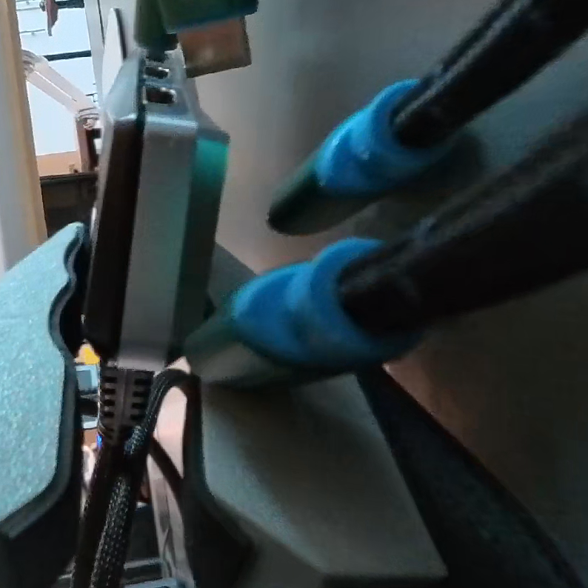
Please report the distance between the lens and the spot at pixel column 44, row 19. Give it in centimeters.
415.3 cm.
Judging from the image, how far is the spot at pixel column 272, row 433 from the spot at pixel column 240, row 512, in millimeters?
14 mm.
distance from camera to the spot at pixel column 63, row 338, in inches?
3.8 in.
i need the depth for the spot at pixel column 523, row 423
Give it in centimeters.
8.3 cm.
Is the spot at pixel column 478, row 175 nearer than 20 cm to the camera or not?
Yes.
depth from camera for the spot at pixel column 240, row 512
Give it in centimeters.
7.0 cm.
